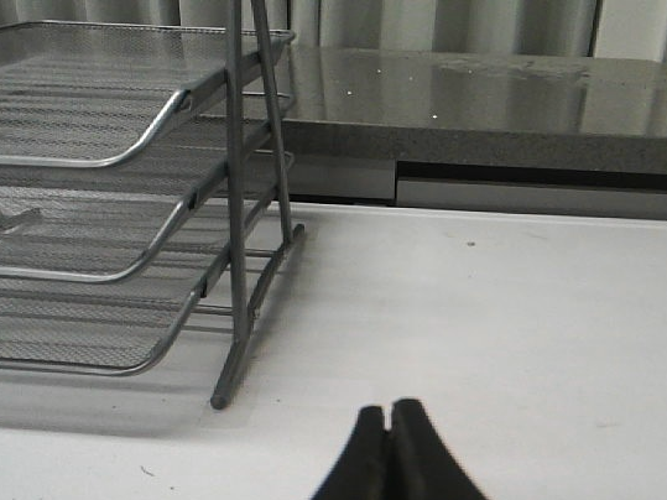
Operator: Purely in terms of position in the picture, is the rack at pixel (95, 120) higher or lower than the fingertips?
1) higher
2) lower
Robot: 1)
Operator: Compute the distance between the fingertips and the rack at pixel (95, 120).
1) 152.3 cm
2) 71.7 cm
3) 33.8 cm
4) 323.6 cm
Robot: 3)
